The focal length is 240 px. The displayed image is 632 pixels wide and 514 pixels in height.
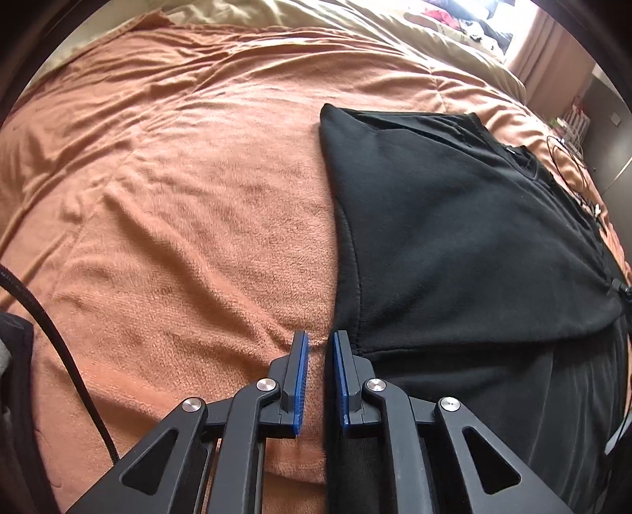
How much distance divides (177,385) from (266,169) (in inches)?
6.32

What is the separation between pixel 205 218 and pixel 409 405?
0.152 metres

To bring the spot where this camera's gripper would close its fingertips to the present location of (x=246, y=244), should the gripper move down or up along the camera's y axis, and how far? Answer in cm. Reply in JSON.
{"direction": "up", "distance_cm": 5.3}

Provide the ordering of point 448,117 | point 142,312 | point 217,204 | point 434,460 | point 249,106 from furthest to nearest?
1. point 448,117
2. point 249,106
3. point 217,204
4. point 142,312
5. point 434,460

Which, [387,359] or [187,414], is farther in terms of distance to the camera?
[387,359]

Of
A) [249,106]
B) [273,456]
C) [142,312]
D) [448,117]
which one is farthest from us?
[448,117]

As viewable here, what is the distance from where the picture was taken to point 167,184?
6.25 inches

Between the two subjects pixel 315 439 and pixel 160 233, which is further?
pixel 160 233

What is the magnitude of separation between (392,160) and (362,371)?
0.566ft

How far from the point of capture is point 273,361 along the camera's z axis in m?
0.096

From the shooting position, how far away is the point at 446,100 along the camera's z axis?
29.6 cm

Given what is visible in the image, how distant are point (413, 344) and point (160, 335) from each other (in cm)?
13.6

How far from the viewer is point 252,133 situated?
0.199m

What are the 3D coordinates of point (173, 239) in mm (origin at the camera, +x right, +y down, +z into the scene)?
(-88, -21, 130)

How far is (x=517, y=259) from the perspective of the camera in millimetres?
157

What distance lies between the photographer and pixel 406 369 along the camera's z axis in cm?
11.6

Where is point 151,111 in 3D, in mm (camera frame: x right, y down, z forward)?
(-221, -218, 214)

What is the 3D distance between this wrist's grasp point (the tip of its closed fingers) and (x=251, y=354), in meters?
0.038

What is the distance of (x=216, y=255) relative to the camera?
0.136m

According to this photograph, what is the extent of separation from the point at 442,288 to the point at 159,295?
0.558 feet

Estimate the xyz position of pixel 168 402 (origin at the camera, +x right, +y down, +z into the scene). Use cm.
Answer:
(-7.2, 6.2, 9.1)

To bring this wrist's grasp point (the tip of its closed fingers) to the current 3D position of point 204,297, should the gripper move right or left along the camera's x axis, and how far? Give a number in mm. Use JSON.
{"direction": "left", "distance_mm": 59}

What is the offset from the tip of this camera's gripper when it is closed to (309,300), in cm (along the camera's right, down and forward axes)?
(-0.3, -2.1, 0.0)

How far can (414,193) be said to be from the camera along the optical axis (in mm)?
171

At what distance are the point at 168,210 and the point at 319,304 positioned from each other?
0.126 meters

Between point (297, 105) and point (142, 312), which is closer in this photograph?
point (142, 312)

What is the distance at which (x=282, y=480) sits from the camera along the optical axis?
0.083 meters
